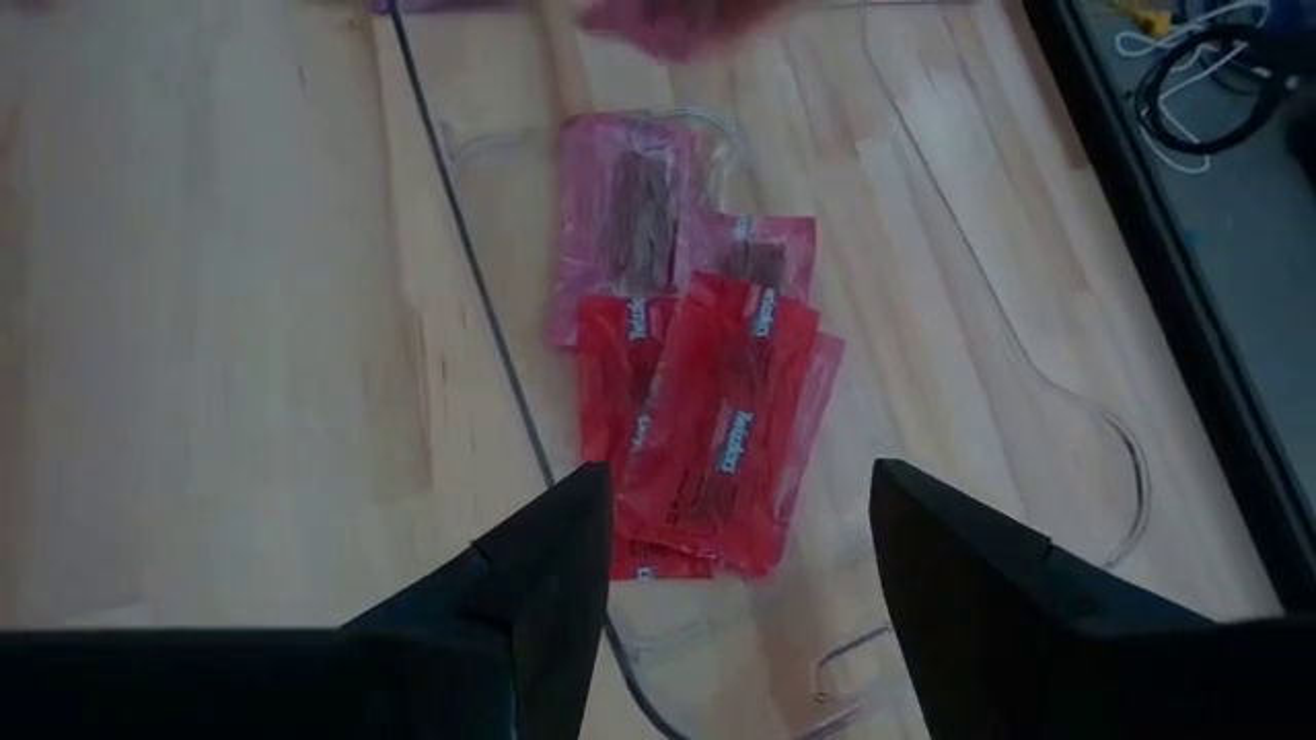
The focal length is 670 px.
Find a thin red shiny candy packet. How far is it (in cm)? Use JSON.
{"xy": [702, 490], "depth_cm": 25.2}
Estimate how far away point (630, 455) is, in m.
0.250
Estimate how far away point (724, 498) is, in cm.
25.4
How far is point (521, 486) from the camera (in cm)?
25.6
